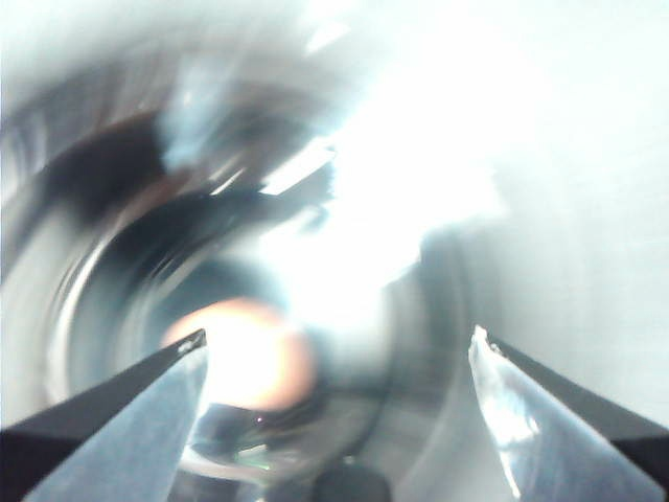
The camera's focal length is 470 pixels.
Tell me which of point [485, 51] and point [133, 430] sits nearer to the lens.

point [133, 430]

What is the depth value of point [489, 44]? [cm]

about 36.0 cm

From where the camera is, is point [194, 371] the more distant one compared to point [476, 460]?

no

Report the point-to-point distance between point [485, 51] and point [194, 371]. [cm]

about 33.9 cm

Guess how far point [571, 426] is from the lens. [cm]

about 7.9 cm

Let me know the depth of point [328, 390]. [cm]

about 26.4 cm

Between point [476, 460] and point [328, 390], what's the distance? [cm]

about 9.2 cm

